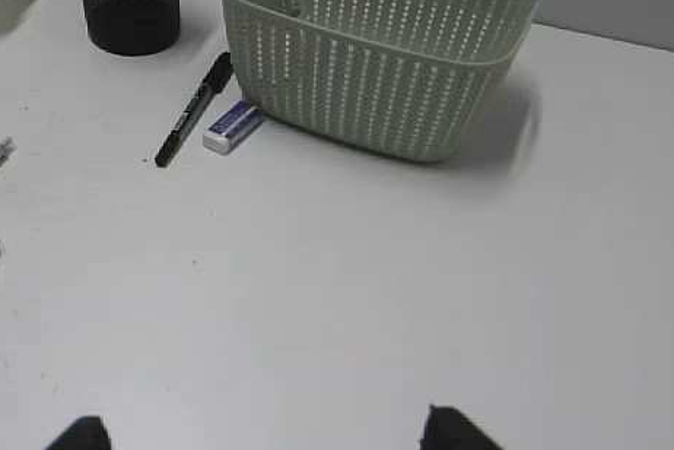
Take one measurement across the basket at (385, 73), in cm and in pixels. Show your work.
Physical span ~ 18.4 cm
Edges: (238, 78), (502, 78)
Apparent span = 502 - 238 = 264 px
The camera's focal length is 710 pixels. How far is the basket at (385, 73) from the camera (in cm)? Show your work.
Depth = focal length * physical span / apparent span = 710 * 18.4 / 264 = 49.5 cm
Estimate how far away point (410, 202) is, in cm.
49.1
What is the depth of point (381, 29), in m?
0.584
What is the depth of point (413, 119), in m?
0.480
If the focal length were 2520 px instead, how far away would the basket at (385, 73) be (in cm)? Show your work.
Depth = focal length * physical span / apparent span = 2520 * 18.4 / 264 = 175.6 cm
